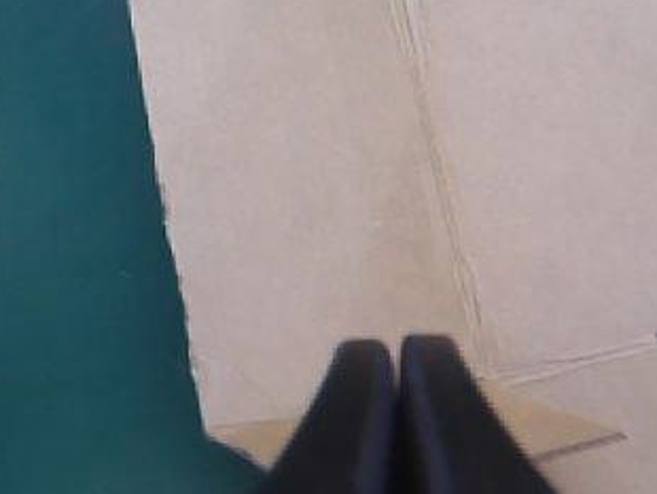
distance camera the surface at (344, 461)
9.1 cm.
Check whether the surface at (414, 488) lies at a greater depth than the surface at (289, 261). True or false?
False.
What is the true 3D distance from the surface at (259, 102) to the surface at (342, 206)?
4.9 cm.
